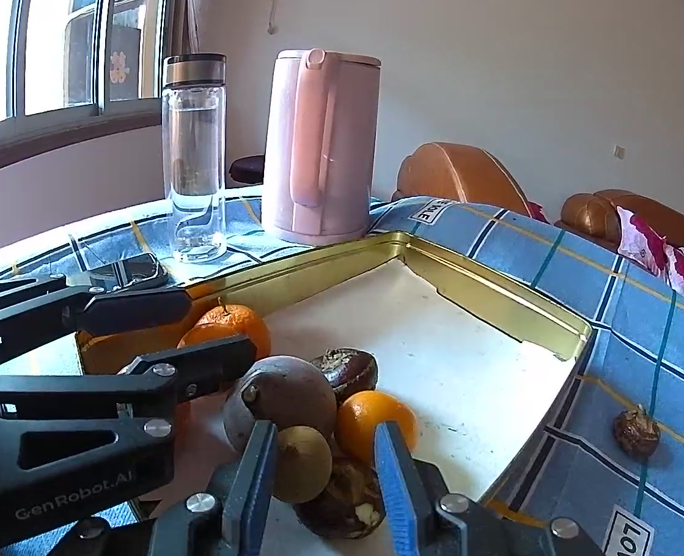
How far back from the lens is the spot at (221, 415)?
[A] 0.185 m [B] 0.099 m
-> [A]
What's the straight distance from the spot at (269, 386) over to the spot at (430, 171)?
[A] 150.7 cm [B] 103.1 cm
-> [A]
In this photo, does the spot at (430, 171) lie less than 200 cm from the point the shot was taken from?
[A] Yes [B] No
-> [A]
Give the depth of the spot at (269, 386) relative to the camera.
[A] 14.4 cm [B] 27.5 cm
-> [A]
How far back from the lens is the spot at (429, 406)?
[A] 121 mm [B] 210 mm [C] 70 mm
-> [B]
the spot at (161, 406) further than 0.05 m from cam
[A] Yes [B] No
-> [A]
